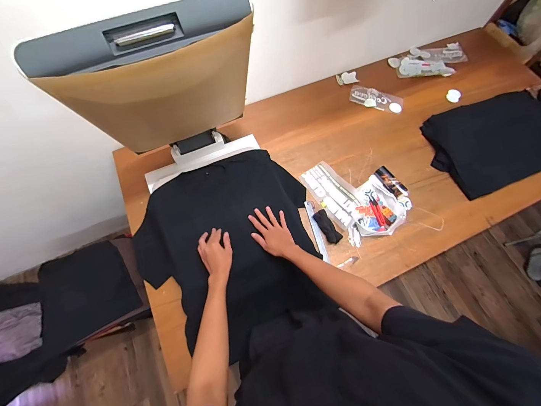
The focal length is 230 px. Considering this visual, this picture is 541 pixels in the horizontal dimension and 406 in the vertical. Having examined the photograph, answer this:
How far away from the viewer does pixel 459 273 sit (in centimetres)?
164.6

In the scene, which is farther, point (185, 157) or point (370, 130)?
point (370, 130)

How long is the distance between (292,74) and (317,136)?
374 mm

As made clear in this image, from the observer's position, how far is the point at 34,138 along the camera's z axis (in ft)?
4.740

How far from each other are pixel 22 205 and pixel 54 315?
1006 millimetres

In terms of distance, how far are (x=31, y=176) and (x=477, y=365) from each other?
7.141 feet

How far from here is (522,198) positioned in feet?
3.463

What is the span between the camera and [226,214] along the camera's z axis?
2.492 ft

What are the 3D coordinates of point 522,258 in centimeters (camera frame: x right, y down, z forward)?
(184.3, 40.6, 171.1)

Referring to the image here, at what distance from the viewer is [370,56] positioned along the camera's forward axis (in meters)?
1.037

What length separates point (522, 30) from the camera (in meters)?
1.187

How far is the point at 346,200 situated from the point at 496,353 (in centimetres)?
65.7

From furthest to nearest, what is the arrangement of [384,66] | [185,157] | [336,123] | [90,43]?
[384,66] > [336,123] > [185,157] > [90,43]

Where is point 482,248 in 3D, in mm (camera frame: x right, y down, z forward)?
(1565, 336, 1725)

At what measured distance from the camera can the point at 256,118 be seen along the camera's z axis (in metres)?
1.064

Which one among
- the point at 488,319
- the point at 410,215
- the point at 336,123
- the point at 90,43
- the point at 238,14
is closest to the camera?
the point at 90,43

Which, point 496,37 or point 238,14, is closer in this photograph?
point 238,14

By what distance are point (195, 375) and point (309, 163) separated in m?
0.779

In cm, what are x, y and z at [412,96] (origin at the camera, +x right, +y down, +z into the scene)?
(65.6, -49.2, 108.3)

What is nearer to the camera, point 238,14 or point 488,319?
point 238,14

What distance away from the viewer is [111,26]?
404 millimetres

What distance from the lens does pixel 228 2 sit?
1.419ft

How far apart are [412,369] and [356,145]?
86.4 cm
